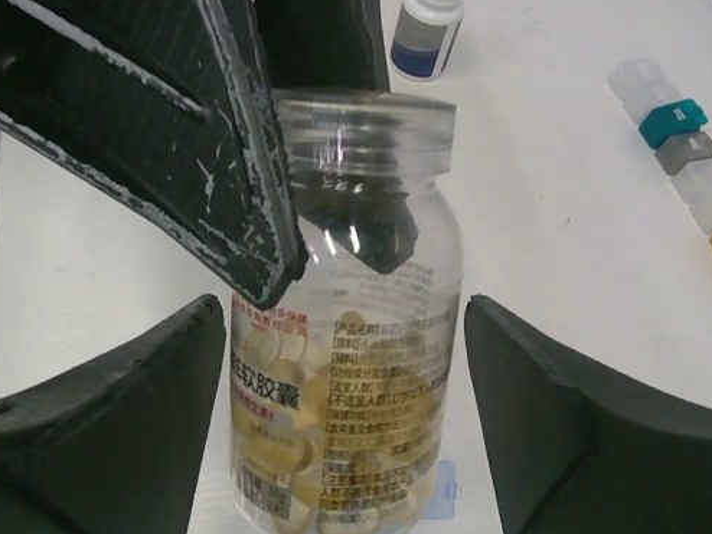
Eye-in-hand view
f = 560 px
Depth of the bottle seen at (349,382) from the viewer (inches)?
Estimated at 4.3 inches.

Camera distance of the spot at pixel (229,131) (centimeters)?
Approximately 10.0 centimeters.

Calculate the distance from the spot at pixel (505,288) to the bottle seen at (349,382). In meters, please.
roughly 0.307 meters

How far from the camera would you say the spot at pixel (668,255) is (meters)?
0.431 meters, roughly.

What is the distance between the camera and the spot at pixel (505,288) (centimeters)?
Somewhere near 39.8 centimeters.

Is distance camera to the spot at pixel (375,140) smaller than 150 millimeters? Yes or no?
Yes.

